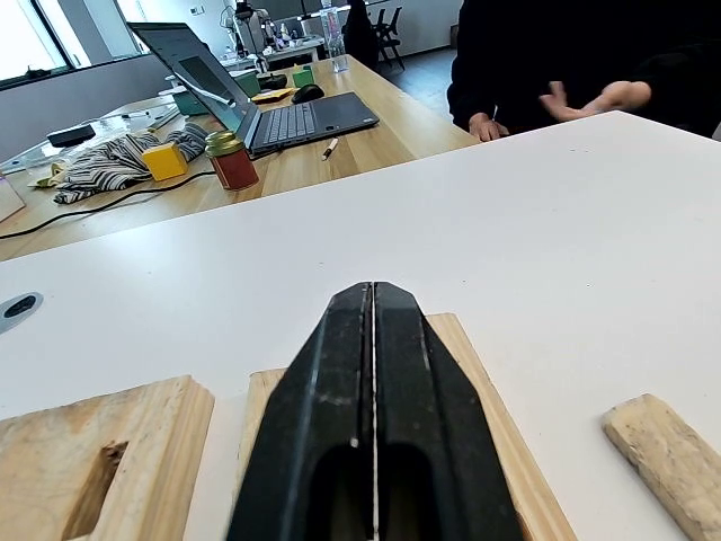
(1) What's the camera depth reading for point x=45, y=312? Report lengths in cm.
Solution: 29.9cm
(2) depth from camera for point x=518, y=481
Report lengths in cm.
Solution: 12.0cm
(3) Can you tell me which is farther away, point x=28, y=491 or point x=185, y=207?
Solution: point x=185, y=207
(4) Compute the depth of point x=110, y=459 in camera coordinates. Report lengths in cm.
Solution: 14.6cm
